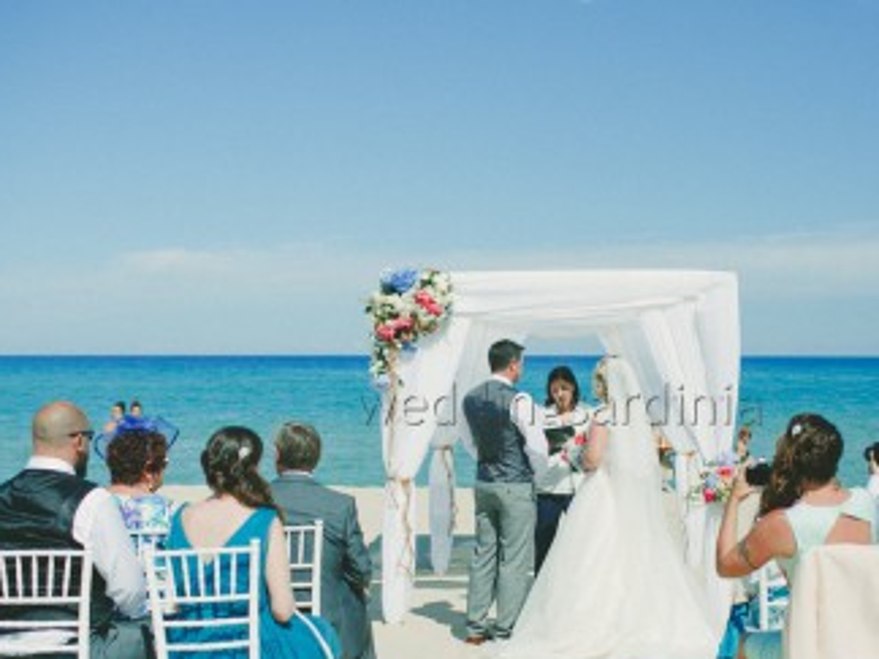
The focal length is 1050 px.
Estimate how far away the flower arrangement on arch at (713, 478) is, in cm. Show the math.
Edge pixels: (722, 459), (709, 503)
Actual size ≈ 30.7 cm
Apparent size = √((722 − 709)² + (503 − 459)²) = 46 px
Depth = focal length × actual size / apparent size = 1050 × 30.7 / 46 = 700.8 cm
